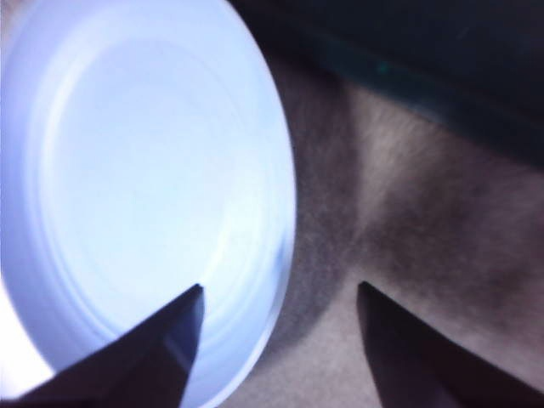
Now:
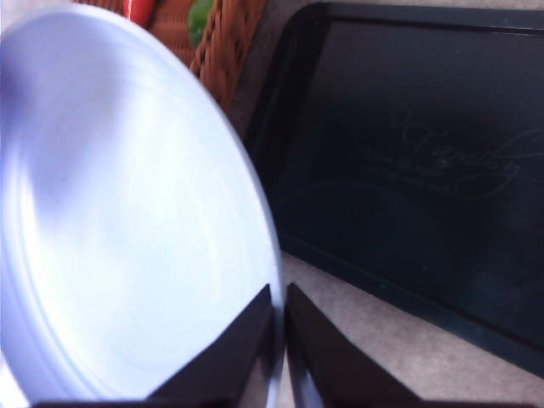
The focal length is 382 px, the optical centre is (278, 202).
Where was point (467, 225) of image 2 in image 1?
out of view
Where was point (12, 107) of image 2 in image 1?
out of view
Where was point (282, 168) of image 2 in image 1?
out of view
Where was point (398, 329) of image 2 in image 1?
[392, 148]
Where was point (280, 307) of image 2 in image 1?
on the gripper
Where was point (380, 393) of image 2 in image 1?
on the gripper
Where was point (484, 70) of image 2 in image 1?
out of view
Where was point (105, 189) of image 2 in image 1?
out of view
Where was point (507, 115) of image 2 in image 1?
out of view
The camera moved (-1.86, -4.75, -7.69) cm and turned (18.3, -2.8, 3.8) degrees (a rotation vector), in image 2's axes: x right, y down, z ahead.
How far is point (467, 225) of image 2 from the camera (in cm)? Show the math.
Match in image 1: out of view, so can't triangulate
Depth ≈ 19.3 cm
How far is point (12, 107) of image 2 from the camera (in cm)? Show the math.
Match in image 1: out of view, so can't triangulate
Depth ≈ 16.9 cm
